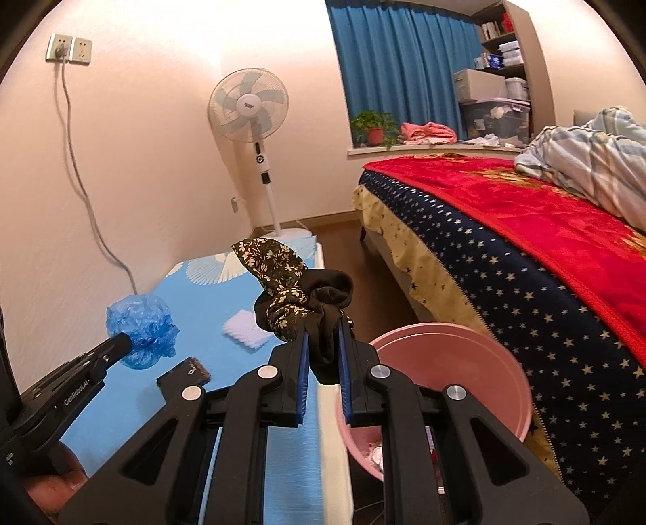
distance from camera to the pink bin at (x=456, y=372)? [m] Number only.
0.336

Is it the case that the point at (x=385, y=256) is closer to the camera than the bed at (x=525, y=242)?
no

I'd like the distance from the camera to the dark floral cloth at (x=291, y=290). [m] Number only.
0.150

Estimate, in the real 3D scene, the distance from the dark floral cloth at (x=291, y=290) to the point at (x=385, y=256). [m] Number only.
0.808

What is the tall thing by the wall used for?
Blowing air to cool the room.

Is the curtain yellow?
No, it's blue.

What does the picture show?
A gripper holds a dark patterned cloth in a bedroom with a blue-covered table, a pink tub, a standing fan and a bed.

